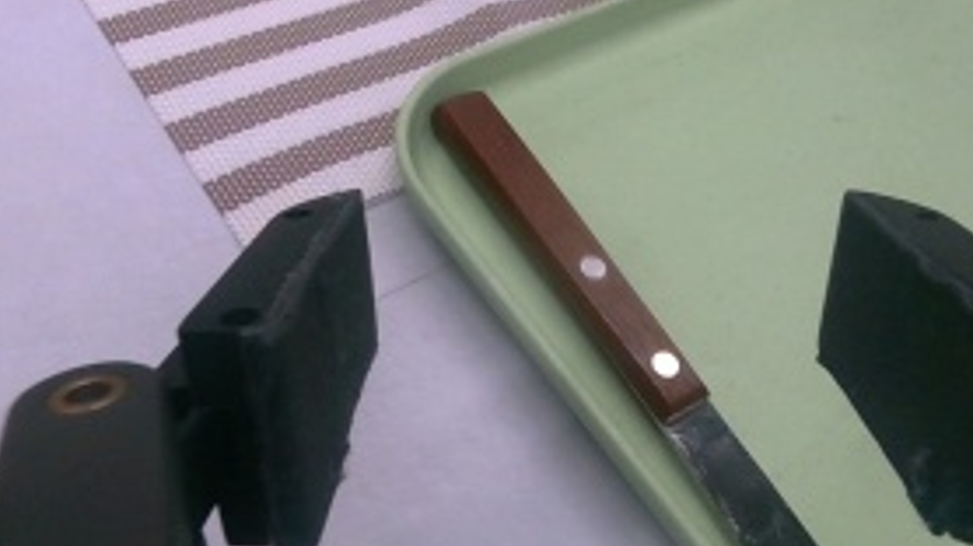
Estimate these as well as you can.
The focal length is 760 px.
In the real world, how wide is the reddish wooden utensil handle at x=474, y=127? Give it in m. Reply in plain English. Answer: Best guess: 0.015 m.
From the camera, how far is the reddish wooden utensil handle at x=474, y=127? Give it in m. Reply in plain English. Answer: It's roughly 0.192 m from the lens.
